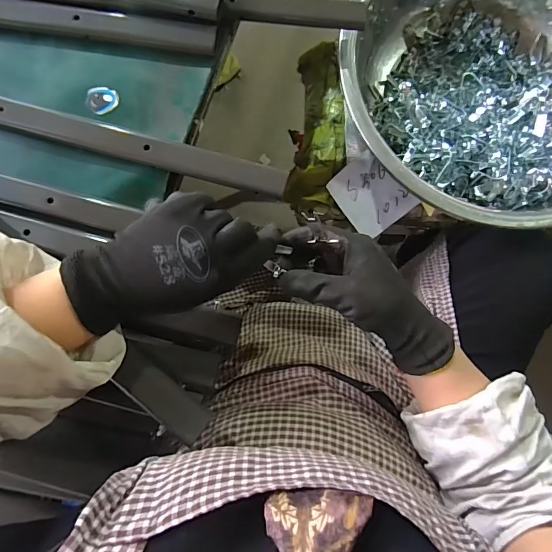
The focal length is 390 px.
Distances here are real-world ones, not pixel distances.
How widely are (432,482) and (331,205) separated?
1.111ft

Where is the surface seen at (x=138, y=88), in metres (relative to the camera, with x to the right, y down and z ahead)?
(-0.140, -0.195, 0.398)

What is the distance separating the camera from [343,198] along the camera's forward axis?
0.512m

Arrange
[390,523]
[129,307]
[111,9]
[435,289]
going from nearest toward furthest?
[390,523]
[129,307]
[111,9]
[435,289]

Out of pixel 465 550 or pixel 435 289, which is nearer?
pixel 465 550

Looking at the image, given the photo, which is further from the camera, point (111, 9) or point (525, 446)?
point (111, 9)

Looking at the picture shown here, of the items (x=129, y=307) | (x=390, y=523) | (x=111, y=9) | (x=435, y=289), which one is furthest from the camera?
(x=435, y=289)

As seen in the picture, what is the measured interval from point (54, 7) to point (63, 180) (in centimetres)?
17.7

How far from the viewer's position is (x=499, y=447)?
0.297 m

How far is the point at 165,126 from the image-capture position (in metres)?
0.392

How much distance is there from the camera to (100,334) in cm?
30.3

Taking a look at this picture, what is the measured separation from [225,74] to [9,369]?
1.096 metres

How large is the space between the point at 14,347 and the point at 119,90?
27.7cm

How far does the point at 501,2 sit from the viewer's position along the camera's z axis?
0.499m

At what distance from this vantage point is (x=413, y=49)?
520mm

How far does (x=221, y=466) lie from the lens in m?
0.242

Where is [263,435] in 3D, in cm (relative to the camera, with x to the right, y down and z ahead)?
(-0.8, 13.3, 33.9)

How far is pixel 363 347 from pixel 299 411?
0.158 meters

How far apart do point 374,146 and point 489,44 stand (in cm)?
27.1

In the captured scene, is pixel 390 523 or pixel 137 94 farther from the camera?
pixel 137 94

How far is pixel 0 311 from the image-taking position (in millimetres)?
249

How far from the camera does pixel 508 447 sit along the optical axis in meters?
0.294

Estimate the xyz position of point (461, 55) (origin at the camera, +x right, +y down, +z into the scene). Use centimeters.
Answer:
(26.8, -31.8, 51.3)
